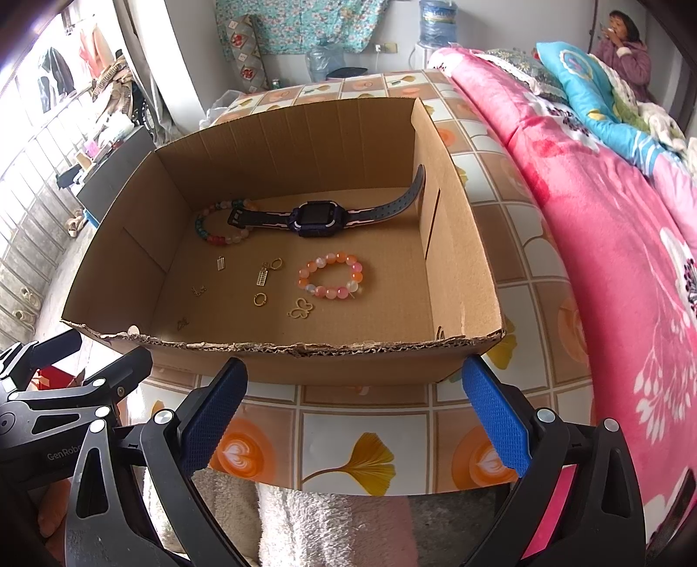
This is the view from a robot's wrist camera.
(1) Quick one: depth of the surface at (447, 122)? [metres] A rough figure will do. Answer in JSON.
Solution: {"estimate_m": 0.34}
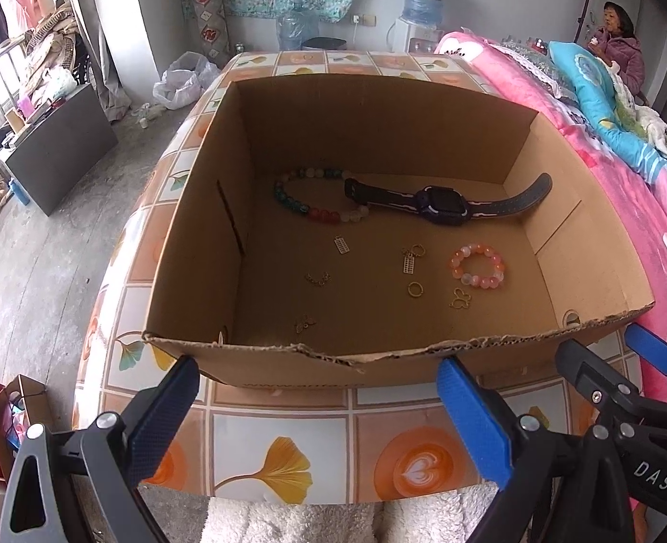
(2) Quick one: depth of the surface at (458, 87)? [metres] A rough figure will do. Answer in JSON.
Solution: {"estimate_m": 0.19}
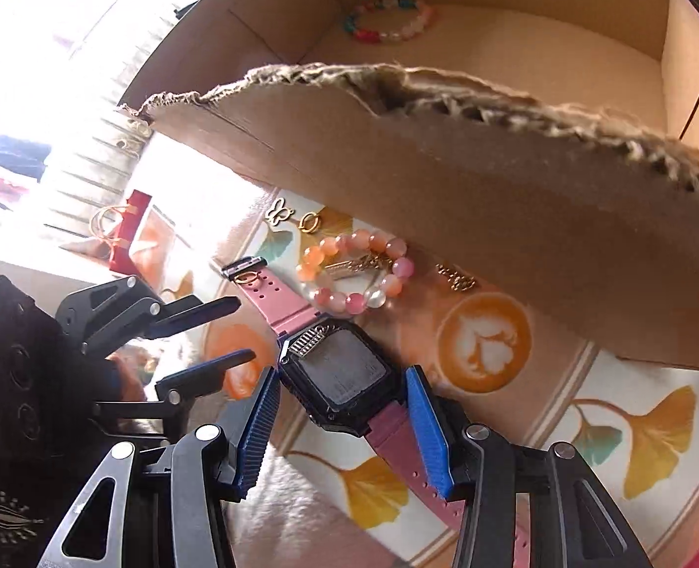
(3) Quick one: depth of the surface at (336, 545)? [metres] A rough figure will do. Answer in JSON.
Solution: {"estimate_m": 0.15}
